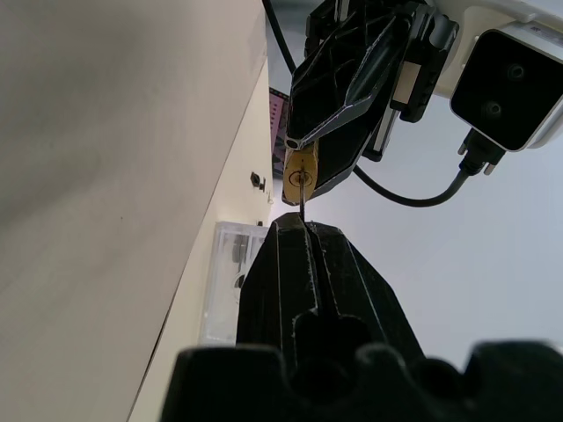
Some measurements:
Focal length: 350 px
The spot at <318, 294> sits 6.4 centimetres from the camera.
The spot at <395, 47> has a depth from the camera of 12.7 centimetres.
The z-distance from the camera to the spot at <178, 271> is 33.5 centimetres.
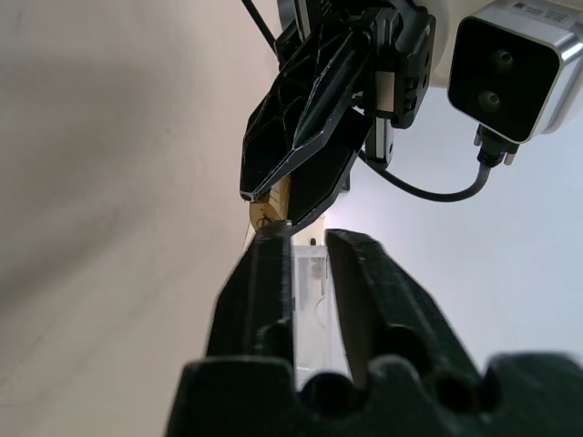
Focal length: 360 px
The spot at <285, 259> sits 8.1 centimetres from the camera.
The spot at <115, 238> has a depth from the camera of 21.1 centimetres.
The z-distance from the camera to the spot at <345, 154> is 14.5 centimetres.
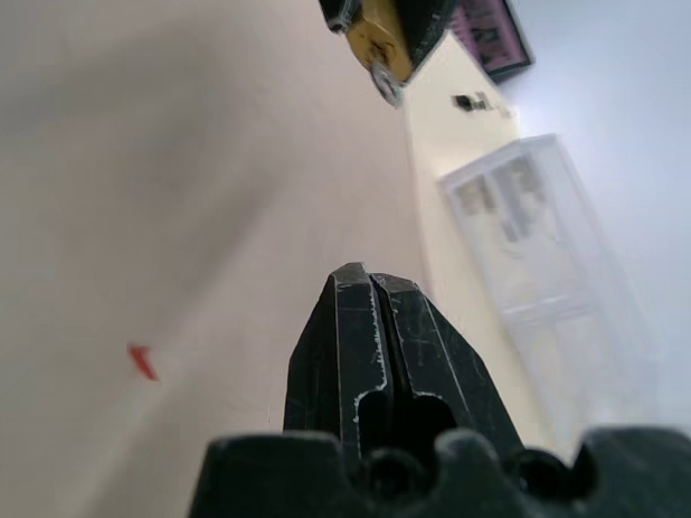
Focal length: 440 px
The spot at <154, 366> sits 15.5 centimetres from the camera.
The spot at <398, 326> has a depth from the camera of 7.0 centimetres.
The z-distance from the camera to the spot at <34, 115> is 15.6 centimetres.
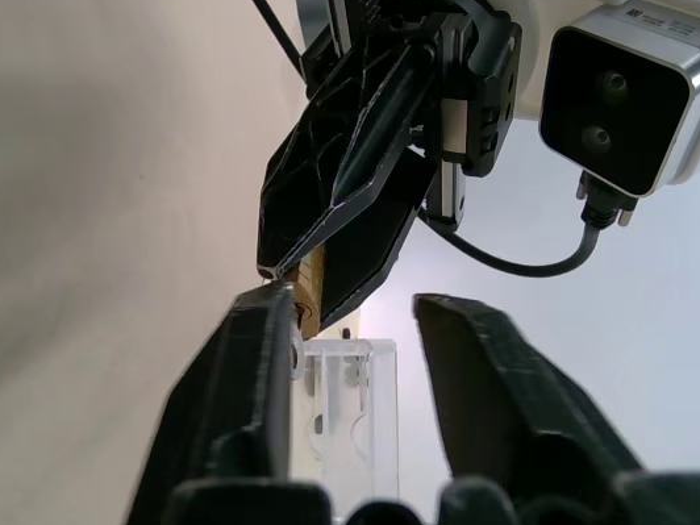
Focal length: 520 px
The spot at <116, 334> sits 23.7 centimetres from the camera.
The spot at <86, 361> has a depth from the camera of 21.5 centimetres.
The z-distance from the camera to the spot at <62, 307> is 20.3 centimetres.
